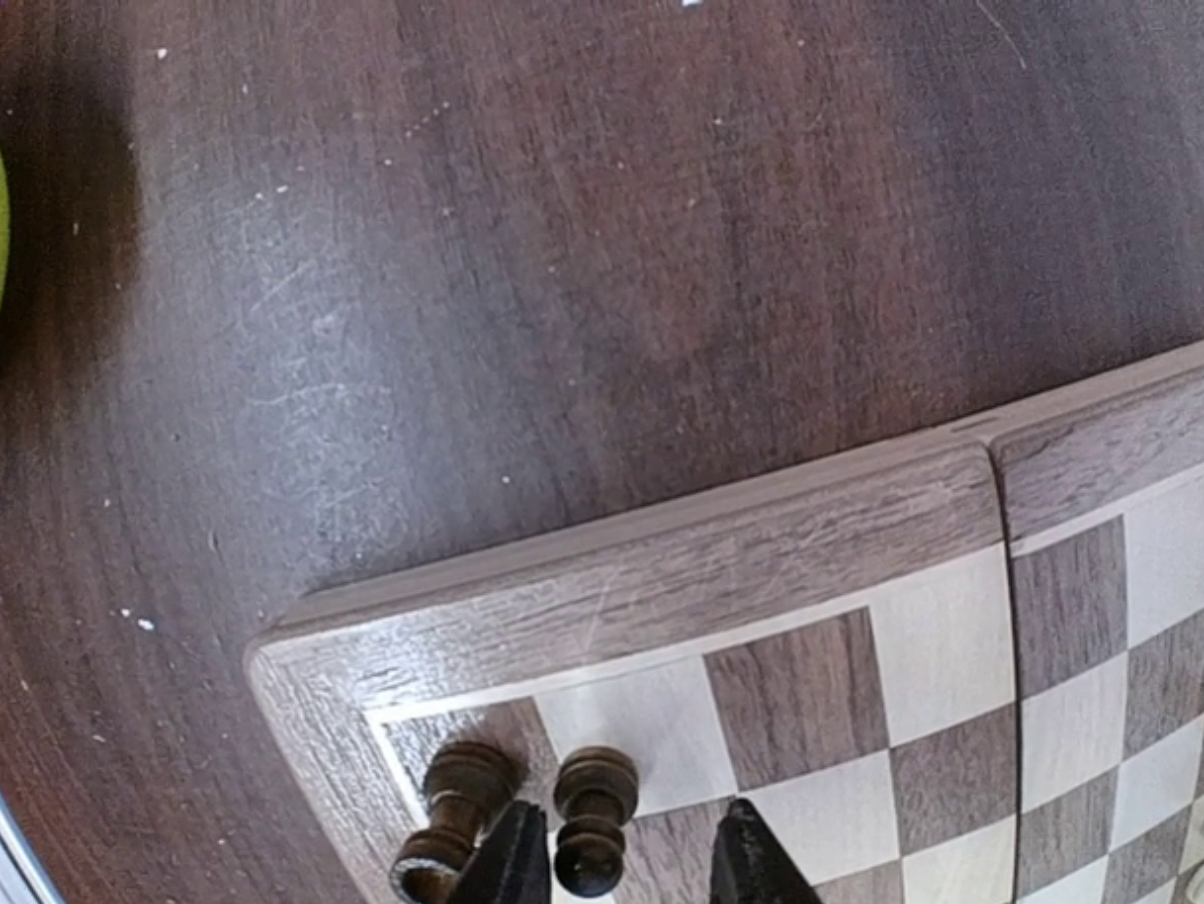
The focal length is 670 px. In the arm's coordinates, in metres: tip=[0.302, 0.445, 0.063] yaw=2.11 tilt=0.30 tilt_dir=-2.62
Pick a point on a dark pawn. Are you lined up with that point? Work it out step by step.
Dark pawn: pixel (594, 812)
Where the gripper would land: (629, 815)
Error right in the picture: about -0.006 m
Error up in the picture: about -0.002 m
Picture right, in the arm's axes = (cos(yaw), sin(yaw)) = (cos(2.11), sin(2.11)) = (-0.513, 0.858)
Picture up, in the arm's axes = (-sin(yaw), cos(yaw)) = (-0.858, -0.513)
Move = error right * picture right + error up * picture up = -0.006 * (-0.513, 0.858) + (-0.002) * (-0.858, -0.513) = (0.005, -0.004) m
Goal = tip + move = (0.302, 0.445) + (0.005, -0.004) = (0.307, 0.441) m
Length of the move = sqrt(0.005^2 + (-0.004)^2) = 0.006 m
Lined up (within 0.02 m)? 0.006 < 0.02, so yes
